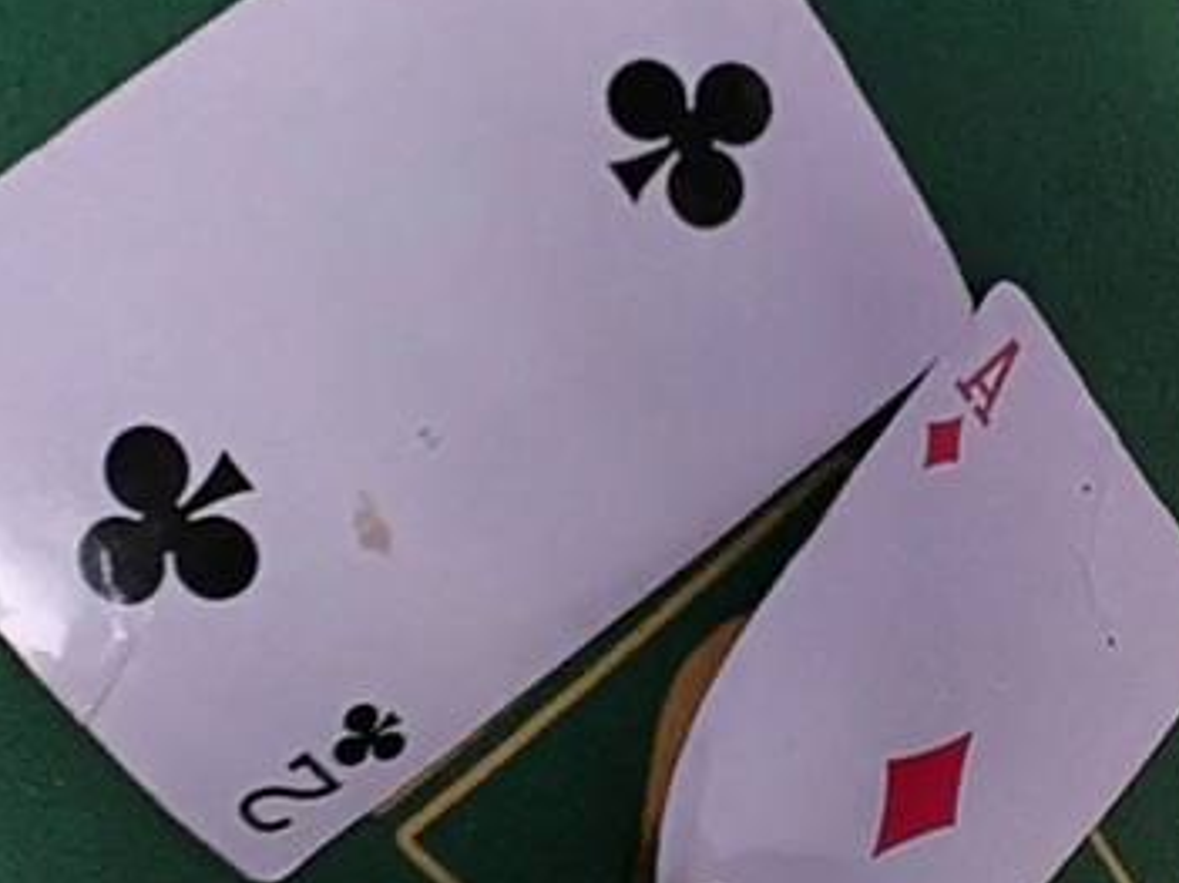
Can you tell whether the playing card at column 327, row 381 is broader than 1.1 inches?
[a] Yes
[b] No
[a] Yes
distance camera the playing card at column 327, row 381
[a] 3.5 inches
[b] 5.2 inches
[a] 3.5 inches
